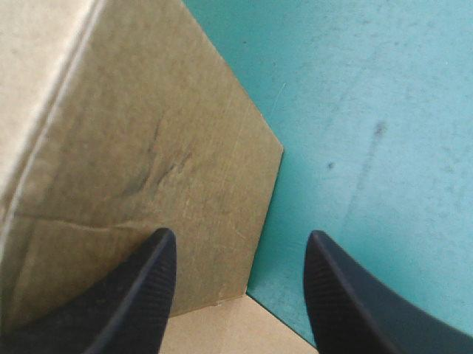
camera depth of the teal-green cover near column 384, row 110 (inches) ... 9
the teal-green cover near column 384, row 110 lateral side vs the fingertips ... right
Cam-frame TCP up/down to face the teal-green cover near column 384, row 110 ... up
